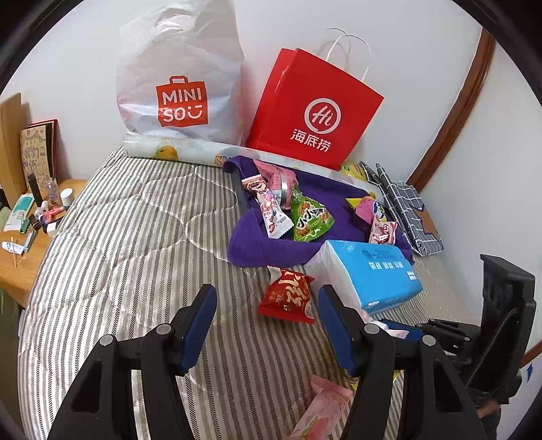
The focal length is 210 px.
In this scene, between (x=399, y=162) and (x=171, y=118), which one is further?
(x=399, y=162)

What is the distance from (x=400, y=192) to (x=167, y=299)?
70.6 cm

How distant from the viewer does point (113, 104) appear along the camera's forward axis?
327mm

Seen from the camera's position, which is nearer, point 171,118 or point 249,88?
point 171,118

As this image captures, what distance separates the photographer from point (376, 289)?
0.625 feet

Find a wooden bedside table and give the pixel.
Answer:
(20, 261)

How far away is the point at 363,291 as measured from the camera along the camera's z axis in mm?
182

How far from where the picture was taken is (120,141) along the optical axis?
406 mm

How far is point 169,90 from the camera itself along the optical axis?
0.842 feet

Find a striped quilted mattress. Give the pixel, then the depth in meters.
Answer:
(119, 257), 0.177 meters

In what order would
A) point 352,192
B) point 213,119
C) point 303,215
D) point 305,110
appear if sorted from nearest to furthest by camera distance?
1. point 303,215
2. point 213,119
3. point 305,110
4. point 352,192

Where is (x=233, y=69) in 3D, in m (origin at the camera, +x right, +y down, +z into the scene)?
(-0.056, -0.275, 0.261)

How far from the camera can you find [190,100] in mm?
282

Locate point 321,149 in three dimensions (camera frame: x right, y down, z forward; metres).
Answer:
(0.125, -0.198, 0.443)

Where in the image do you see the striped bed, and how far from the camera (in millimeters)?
[129,244], 192 millimeters

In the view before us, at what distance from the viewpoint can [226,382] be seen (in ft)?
0.44

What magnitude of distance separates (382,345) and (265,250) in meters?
0.17

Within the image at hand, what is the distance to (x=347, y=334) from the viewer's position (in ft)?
0.24

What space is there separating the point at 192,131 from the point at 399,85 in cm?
60.4

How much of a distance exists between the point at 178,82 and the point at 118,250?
0.895 feet
